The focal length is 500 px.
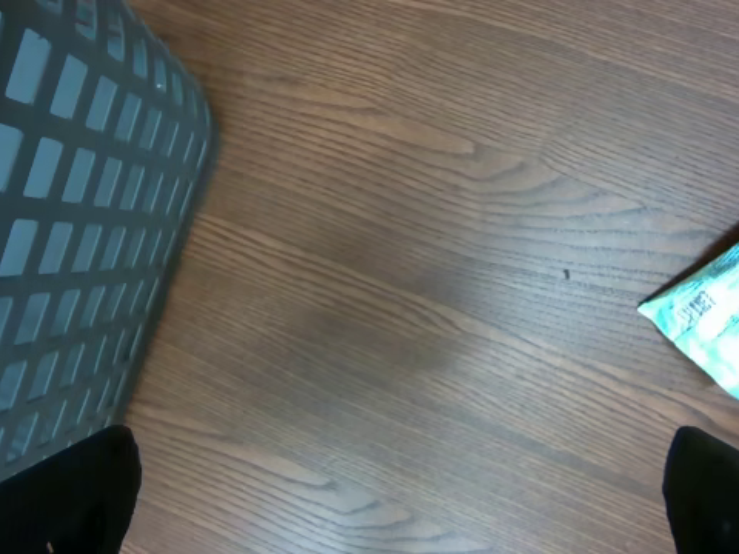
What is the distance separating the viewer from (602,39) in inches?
14.17

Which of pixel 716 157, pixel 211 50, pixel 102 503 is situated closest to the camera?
pixel 102 503

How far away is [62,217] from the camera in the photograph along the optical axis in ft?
0.825

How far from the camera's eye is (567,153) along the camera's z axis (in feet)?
1.198

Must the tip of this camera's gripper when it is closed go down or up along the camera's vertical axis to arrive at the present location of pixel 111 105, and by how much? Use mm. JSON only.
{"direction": "up", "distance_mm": 120}

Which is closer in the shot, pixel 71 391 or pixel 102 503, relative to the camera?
pixel 102 503

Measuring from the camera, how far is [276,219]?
1.318 ft

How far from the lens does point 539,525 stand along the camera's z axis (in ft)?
1.223

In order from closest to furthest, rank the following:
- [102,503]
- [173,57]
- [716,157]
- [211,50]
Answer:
[102,503], [173,57], [716,157], [211,50]

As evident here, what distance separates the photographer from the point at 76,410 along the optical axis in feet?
1.112

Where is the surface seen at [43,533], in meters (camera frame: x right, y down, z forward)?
(-0.048, 0.038, 0.075)

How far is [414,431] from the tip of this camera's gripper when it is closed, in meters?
0.306

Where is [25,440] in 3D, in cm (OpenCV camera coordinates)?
(-19.6, 9.4, 29.3)

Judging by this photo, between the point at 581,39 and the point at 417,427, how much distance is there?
0.318m

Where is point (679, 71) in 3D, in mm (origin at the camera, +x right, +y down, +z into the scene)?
(227, -150, 352)

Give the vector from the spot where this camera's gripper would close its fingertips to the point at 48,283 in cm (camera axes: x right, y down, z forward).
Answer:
(-16.7, -3.0, 16.6)

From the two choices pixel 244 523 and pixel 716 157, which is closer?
pixel 716 157

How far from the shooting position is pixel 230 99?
40.6cm

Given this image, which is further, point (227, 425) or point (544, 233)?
point (227, 425)

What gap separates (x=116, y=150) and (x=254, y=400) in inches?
8.63

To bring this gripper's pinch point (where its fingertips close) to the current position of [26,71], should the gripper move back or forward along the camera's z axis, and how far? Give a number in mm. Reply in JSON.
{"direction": "forward", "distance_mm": 103}

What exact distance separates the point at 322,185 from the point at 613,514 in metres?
0.335

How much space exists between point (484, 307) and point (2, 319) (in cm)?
29.2

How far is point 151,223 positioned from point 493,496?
1.044ft

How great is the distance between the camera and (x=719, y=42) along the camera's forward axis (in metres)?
0.347

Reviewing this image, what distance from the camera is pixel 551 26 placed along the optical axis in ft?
1.199

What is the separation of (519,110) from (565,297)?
0.145 metres
